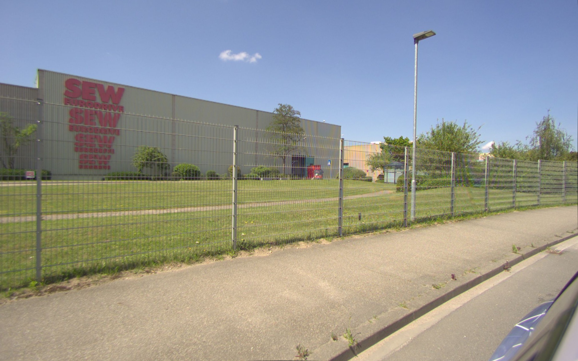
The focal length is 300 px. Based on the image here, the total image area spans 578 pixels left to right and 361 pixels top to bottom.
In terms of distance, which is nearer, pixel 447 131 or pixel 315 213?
pixel 315 213

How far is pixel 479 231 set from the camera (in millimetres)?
7573

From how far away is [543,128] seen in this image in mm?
35464

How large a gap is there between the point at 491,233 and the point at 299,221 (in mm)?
4690

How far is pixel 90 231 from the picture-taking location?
535 cm

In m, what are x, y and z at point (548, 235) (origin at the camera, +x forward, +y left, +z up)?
(7.25, -6.40, -1.37)

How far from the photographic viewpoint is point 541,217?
32.7 ft

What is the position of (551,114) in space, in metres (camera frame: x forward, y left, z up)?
(34.89, -31.13, 6.99)

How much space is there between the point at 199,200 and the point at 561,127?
4309cm

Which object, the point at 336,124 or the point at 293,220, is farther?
the point at 336,124

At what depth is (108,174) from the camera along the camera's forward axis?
36.0 m

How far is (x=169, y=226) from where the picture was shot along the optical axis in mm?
6151

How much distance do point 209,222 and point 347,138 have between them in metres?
3.58

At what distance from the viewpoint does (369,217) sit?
27.0ft

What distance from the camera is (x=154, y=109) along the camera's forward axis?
1659 inches

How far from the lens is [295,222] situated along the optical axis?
7.32 m

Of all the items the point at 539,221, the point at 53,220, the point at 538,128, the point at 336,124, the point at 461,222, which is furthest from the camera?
the point at 336,124

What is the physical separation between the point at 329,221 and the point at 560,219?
8308 mm

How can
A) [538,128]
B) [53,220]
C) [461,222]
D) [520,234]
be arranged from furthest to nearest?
[538,128] → [461,222] → [520,234] → [53,220]

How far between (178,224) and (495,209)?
37.1 ft

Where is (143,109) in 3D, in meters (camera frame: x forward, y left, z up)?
(41.24, 19.52, 8.99)

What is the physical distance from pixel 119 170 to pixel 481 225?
41446 millimetres
